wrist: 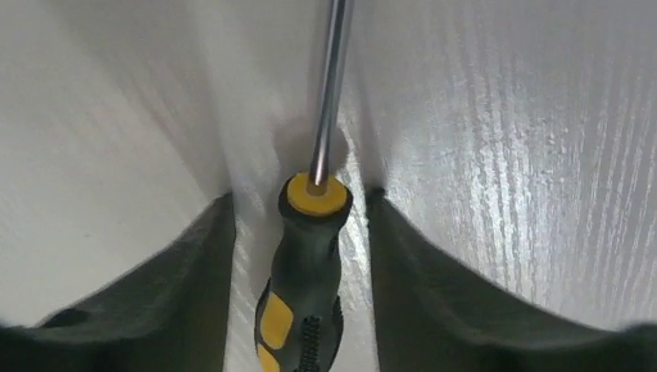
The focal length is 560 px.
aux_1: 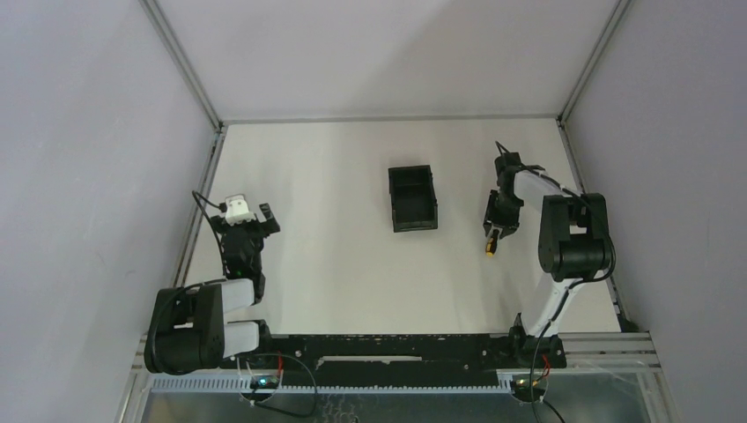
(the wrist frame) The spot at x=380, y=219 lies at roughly 125 mm from the camera.
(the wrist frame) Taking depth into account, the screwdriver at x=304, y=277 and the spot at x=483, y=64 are 71 mm apart.
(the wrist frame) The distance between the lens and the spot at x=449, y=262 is 102 mm.
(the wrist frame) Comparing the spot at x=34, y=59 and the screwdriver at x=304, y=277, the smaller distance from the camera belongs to the spot at x=34, y=59.
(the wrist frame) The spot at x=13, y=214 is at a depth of 149 mm.
